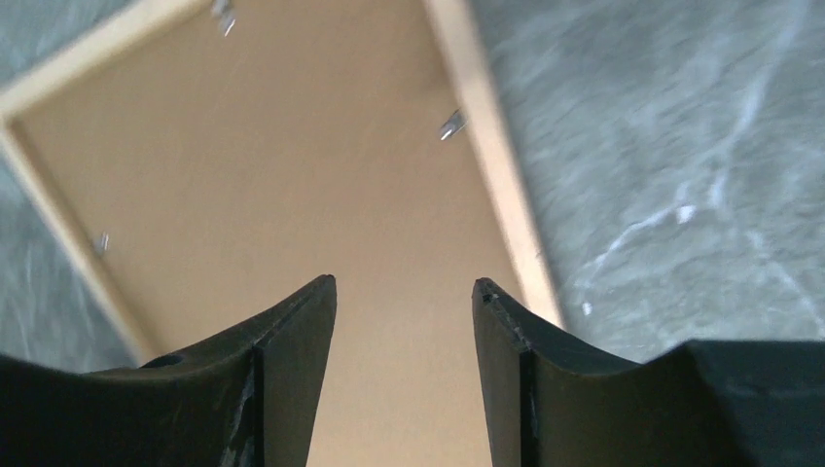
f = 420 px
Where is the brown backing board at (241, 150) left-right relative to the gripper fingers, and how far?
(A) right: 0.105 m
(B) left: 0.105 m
(B)

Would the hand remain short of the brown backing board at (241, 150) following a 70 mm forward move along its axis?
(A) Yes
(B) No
(A)

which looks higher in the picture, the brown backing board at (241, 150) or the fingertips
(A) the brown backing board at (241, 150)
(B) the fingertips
(A)

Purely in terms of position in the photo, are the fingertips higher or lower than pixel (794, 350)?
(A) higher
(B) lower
(A)

